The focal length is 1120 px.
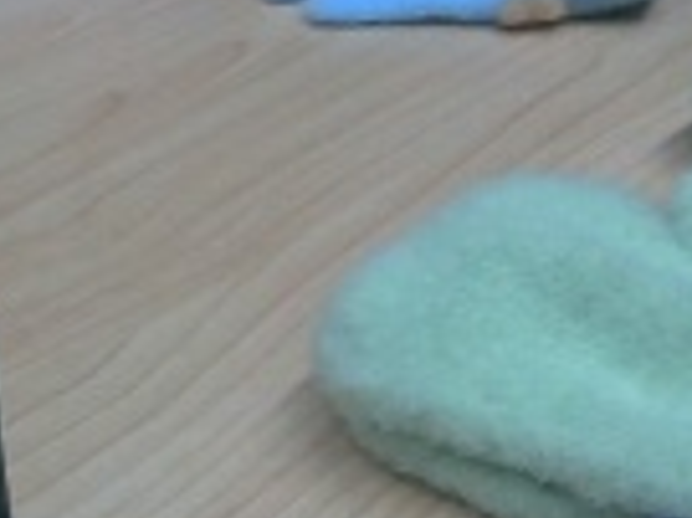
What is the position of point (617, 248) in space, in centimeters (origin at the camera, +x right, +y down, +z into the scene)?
(4.6, -0.2, 18.4)

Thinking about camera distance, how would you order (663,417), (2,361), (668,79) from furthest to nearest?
(668,79) > (2,361) > (663,417)

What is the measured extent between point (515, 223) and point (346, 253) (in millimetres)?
57

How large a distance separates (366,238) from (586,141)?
0.210 ft

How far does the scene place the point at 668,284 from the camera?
0.179 metres

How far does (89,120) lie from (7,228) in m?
0.052

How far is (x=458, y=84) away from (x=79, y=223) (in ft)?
0.346

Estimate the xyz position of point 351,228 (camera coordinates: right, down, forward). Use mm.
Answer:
(2, -6, 244)

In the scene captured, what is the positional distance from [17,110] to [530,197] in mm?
172

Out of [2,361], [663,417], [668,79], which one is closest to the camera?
[663,417]

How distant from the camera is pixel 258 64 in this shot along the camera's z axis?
0.323 m

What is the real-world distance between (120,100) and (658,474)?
0.205m

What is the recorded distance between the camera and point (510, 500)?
0.542 feet

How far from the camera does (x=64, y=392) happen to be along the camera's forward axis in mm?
208

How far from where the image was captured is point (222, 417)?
0.198 m

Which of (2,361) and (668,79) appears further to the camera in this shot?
(668,79)

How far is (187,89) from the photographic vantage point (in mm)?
313

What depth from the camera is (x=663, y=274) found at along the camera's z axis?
182 millimetres

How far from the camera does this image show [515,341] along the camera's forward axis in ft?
0.561

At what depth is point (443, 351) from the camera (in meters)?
0.171

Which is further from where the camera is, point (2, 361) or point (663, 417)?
point (2, 361)

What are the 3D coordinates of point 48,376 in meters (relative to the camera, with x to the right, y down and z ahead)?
(-0.055, 0.022, 0.212)
